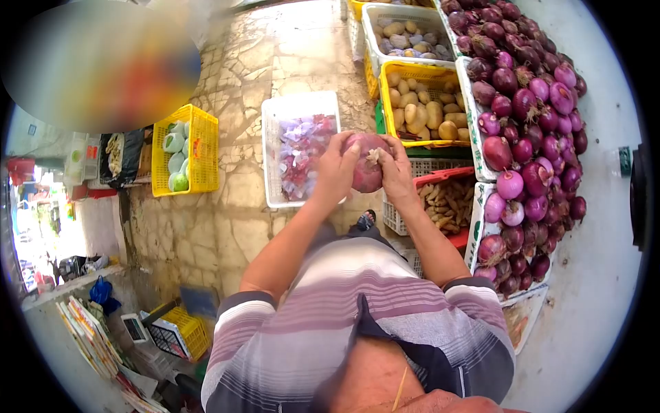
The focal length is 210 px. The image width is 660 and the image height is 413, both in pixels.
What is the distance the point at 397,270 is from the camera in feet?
1.14

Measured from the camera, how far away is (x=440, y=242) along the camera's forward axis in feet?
1.22

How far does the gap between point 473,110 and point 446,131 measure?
0.31m

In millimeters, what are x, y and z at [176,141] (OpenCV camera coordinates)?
(-1074, -416, 1201)

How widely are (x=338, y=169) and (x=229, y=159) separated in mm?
1311

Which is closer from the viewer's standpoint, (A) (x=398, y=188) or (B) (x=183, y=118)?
(A) (x=398, y=188)

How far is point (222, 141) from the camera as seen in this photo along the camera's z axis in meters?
1.41

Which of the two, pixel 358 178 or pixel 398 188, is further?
pixel 358 178

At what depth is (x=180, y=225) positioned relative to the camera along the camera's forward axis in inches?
58.87

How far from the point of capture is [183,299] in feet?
4.95

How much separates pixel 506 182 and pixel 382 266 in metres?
0.44

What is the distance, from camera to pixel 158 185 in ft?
3.68

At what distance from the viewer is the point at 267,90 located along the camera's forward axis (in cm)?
135.7

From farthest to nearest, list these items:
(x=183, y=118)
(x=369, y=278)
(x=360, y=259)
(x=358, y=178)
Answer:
(x=183, y=118) → (x=358, y=178) → (x=360, y=259) → (x=369, y=278)

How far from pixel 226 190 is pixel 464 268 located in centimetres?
148.2

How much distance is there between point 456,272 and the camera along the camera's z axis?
356mm

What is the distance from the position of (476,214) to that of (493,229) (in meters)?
0.12

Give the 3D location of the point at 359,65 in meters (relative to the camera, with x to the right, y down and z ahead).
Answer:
(0.249, -0.965, 1.289)

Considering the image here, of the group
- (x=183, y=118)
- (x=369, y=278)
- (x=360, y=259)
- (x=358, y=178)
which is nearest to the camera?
(x=369, y=278)

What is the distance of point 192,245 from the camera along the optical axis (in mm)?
1499

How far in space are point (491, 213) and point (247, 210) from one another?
54.86 inches

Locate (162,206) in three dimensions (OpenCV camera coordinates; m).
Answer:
(-1.448, 0.064, 1.468)
